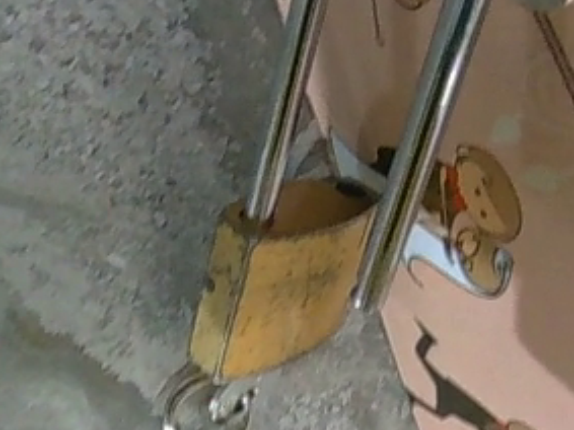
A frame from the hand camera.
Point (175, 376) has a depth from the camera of 12.9 centimetres.
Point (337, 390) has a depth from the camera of 14.9 centimetres.
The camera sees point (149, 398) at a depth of 12.7 centimetres.
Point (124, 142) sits 11.7 centimetres from the camera.
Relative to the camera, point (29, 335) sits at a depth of 11.4 centimetres.
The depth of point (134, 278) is 12.2 centimetres.
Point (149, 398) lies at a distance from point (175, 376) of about 0.6 centimetres.
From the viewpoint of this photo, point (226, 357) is 11.4 centimetres away.
